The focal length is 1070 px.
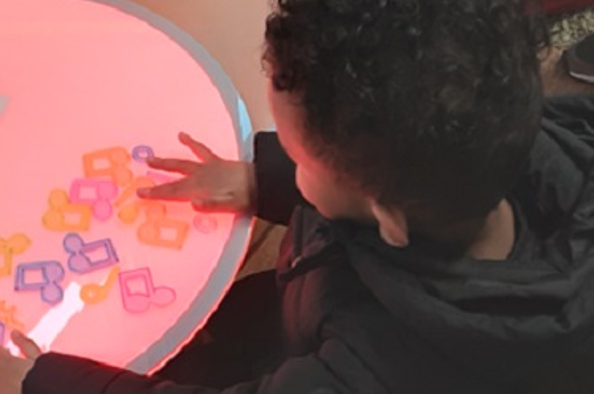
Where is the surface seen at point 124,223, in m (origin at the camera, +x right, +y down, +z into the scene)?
(-0.16, 0.02, 0.99)

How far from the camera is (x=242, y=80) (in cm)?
111

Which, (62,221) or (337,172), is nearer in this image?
(337,172)

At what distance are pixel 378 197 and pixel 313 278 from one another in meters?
0.14

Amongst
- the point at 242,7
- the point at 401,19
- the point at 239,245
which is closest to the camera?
the point at 401,19

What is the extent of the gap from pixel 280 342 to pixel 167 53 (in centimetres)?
32

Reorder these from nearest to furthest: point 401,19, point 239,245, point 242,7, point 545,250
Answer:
point 401,19
point 545,250
point 239,245
point 242,7

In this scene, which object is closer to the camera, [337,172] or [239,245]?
[337,172]

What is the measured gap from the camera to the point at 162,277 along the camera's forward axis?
37.7 inches

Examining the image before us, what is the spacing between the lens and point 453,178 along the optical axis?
0.72 meters

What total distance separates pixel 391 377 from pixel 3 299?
1.21ft

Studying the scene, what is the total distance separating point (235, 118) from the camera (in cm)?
106

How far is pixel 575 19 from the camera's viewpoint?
1.73 meters

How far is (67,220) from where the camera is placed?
990 mm

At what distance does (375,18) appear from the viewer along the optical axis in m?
0.68

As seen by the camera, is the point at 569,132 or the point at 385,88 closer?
the point at 385,88

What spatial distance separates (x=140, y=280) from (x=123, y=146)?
155 millimetres

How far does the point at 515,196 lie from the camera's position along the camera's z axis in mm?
851

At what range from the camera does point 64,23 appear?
1149mm

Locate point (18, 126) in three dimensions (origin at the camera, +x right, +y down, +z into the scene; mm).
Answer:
(-278, -71, 1057)

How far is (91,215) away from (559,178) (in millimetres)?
426

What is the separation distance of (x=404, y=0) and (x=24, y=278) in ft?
1.50

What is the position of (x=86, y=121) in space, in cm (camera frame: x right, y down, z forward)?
(-21, -8, 106)
